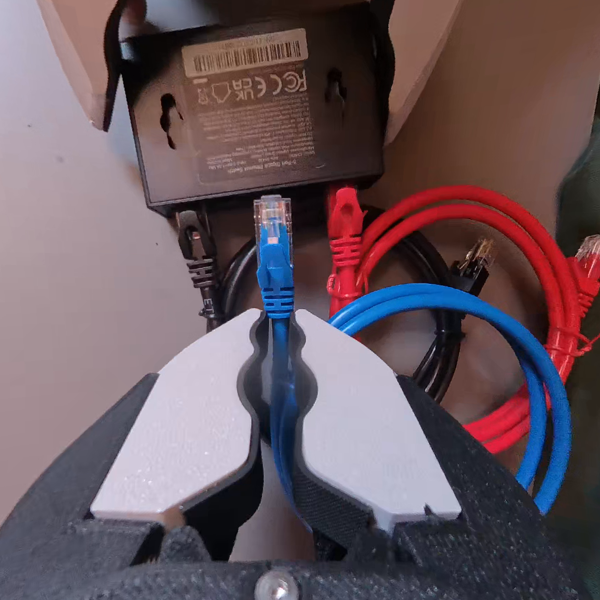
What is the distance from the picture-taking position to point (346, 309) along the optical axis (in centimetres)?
13.9

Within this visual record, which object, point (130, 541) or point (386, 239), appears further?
point (386, 239)

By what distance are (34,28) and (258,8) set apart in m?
0.09

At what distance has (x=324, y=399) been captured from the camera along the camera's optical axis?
0.282 feet

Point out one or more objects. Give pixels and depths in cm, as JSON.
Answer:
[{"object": "switch", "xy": [253, 114], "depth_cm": 13.2}]

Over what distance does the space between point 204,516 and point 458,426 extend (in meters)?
0.06

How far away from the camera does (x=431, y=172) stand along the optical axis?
0.19m

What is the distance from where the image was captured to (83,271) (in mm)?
141

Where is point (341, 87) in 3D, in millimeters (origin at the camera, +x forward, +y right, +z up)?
(135, 14, 70)

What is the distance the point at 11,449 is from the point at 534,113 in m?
0.29

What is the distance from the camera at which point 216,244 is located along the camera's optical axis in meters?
0.16

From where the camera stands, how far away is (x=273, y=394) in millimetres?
136

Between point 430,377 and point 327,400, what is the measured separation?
0.10m

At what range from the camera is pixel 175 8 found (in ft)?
0.52

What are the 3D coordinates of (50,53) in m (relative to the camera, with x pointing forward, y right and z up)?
(0.142, -0.092, 0.089)

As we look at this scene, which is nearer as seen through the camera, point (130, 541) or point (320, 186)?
point (130, 541)

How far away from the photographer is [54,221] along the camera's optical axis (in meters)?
0.14

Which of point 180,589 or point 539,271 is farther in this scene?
point 539,271
